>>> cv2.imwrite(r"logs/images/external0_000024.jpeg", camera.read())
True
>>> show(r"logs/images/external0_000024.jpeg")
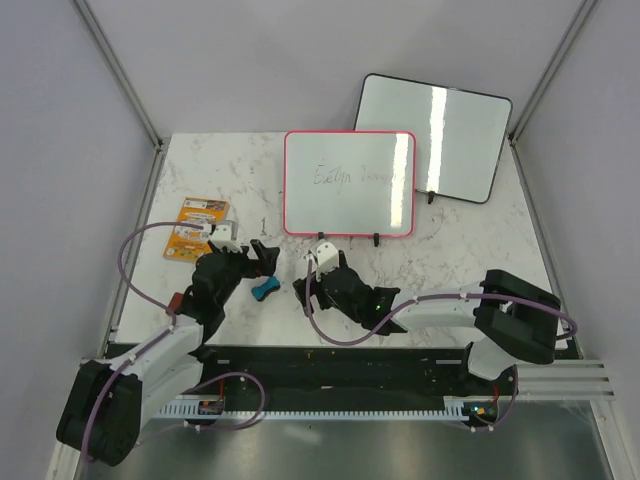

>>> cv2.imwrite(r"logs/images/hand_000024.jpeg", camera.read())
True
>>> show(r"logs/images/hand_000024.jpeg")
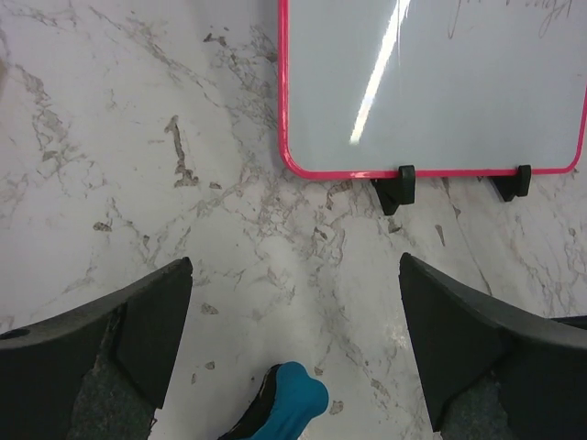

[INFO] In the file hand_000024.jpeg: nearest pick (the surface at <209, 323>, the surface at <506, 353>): The surface at <506, 353>.
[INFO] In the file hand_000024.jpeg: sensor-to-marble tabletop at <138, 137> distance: 10.2 inches.
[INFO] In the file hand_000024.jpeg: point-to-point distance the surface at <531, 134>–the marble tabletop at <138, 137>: 14.1 inches.
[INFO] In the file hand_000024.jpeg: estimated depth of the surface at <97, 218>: 9.0 inches.
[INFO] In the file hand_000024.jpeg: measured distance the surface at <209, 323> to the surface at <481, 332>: 7.0 inches.
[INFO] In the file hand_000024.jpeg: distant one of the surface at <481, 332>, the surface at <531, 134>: The surface at <531, 134>.
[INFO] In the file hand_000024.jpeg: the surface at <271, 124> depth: 12.1 inches.
